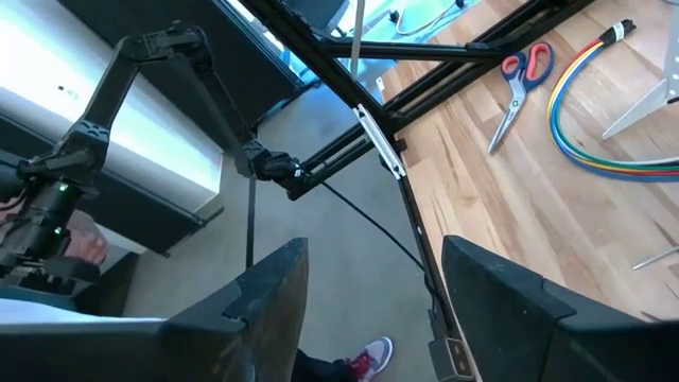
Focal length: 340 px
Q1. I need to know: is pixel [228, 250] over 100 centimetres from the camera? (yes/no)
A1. yes

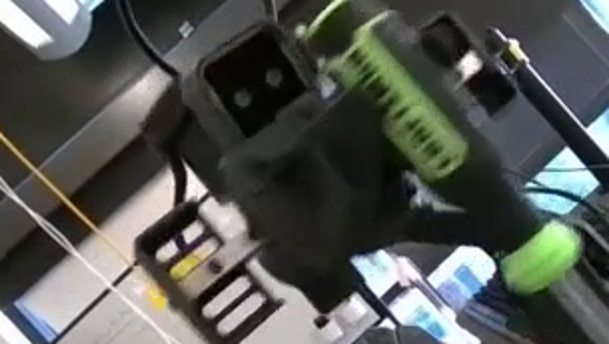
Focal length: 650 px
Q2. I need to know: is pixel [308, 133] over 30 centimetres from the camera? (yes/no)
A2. no

